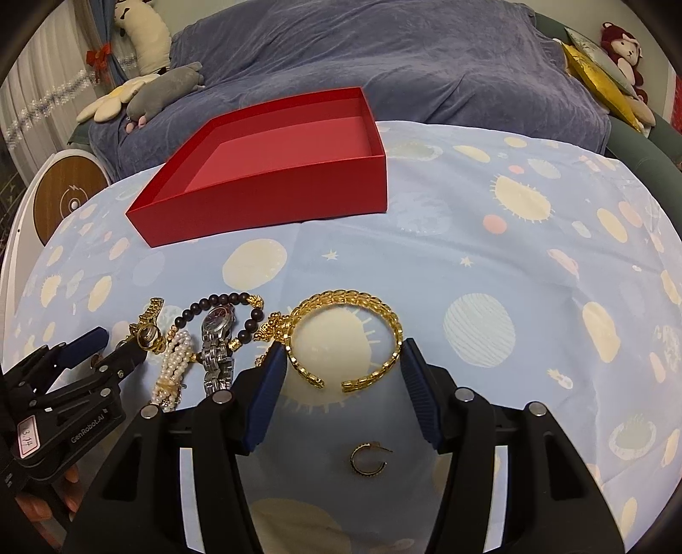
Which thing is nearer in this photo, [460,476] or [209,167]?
[460,476]

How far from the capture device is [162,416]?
61mm

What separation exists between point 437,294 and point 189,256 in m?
0.197

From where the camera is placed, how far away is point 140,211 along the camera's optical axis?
0.176 meters

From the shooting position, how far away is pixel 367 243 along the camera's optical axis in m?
0.183

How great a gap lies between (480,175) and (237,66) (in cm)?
126.5

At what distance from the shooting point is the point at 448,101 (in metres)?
0.603

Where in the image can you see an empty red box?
(273,171)

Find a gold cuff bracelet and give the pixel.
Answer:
(350, 337)

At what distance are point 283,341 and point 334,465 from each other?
7.3cm

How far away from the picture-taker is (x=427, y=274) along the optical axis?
0.527ft

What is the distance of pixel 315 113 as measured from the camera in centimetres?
32.4

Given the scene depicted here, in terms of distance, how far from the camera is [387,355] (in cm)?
13.3

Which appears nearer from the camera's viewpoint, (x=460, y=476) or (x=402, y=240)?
(x=460, y=476)

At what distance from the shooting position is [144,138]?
2.389ft

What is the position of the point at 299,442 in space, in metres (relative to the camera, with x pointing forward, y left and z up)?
(0.109, 0.021, -0.082)

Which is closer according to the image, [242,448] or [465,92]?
[242,448]

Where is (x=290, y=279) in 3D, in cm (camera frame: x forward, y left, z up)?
(17.1, 3.3, -0.2)

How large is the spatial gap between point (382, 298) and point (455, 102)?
0.760m
